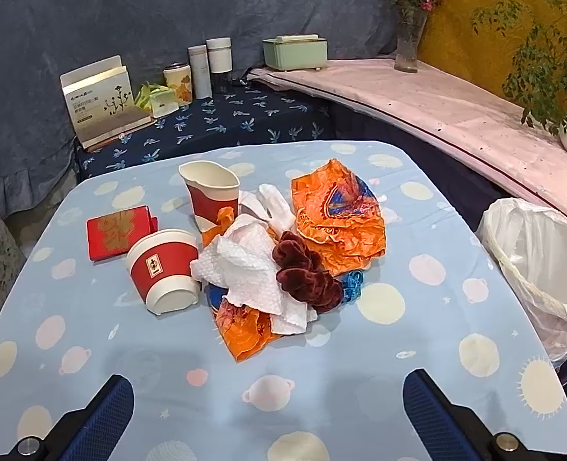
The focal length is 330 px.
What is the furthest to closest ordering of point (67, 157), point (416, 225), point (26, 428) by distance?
point (67, 157)
point (416, 225)
point (26, 428)

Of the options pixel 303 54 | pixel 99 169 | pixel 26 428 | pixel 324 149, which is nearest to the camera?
pixel 26 428

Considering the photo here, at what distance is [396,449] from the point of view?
209mm

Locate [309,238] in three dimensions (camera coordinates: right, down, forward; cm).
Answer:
(2.7, 0.8, 33.3)

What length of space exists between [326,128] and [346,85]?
195mm

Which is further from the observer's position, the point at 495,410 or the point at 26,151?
the point at 26,151

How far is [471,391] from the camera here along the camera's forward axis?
24.1 cm

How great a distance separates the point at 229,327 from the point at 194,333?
0.125ft

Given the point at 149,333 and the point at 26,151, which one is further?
the point at 26,151

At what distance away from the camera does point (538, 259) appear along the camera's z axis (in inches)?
18.57

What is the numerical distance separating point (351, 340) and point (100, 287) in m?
0.298

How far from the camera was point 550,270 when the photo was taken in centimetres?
45.7

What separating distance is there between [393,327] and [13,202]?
3.436ft

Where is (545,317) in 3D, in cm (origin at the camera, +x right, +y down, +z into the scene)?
(31.9, 8.9, 29.5)

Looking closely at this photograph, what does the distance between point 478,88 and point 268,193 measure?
1164 mm

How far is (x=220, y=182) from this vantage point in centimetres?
37.8

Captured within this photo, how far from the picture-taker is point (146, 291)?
316 millimetres

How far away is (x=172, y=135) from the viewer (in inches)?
31.20

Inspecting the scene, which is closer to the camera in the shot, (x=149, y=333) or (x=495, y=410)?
(x=495, y=410)

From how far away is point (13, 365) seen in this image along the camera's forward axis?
10.44 inches

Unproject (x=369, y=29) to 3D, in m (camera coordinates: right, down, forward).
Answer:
(0.370, -0.868, 1.195)

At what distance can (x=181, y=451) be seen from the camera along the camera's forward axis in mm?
212

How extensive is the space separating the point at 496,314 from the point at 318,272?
0.716 feet
